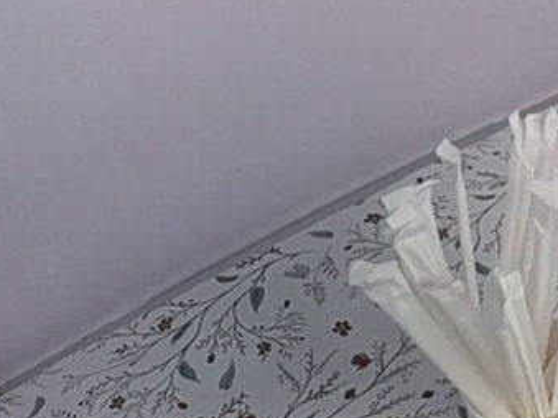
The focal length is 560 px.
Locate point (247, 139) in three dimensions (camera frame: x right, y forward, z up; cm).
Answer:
(-3.1, 55.1, 6.9)

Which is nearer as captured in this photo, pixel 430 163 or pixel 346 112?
pixel 346 112

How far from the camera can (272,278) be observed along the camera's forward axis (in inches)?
21.46

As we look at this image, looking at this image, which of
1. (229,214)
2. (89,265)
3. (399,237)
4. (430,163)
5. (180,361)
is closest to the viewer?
(399,237)

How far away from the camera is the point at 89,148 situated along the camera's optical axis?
47.9 cm

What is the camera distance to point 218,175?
0.55 m

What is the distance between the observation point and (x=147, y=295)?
1.900ft

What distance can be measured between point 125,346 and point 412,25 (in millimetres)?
439

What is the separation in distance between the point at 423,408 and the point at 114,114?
1.160 ft

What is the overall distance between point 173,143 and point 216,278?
14.3 cm

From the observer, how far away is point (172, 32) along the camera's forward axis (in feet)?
1.52

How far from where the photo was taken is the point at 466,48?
61.9 cm

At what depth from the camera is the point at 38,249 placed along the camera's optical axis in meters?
0.50

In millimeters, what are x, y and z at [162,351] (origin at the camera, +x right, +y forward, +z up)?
(-111, 506, -130)

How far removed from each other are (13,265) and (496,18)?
1.945 ft

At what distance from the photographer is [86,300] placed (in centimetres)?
54.6

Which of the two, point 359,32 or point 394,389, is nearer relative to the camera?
point 394,389

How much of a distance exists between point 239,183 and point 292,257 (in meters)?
0.09

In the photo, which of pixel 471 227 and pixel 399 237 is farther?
pixel 471 227

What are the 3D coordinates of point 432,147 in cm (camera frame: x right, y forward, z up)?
(18.7, 67.2, 7.8)

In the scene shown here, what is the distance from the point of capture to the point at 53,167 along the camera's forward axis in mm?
470

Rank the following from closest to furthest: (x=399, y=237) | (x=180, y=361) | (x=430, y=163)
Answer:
(x=399, y=237), (x=180, y=361), (x=430, y=163)

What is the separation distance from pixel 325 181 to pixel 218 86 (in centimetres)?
17.6
